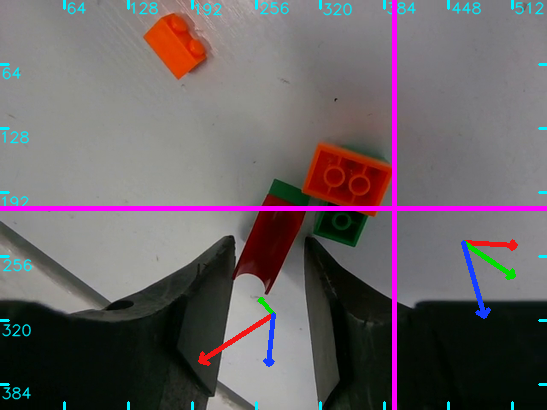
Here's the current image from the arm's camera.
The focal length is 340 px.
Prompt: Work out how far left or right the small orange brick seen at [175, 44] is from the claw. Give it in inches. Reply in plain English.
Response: The side offset from the fingertips to the small orange brick seen at [175, 44] works out to 1.1 in left.

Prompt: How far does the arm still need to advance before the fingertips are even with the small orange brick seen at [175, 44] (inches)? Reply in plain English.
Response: Ignoring sideways offset, the small orange brick seen at [175, 44] is ahead of the fingertips along the approach axis by 0.8 in.

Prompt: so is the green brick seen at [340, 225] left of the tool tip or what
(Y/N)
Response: N.

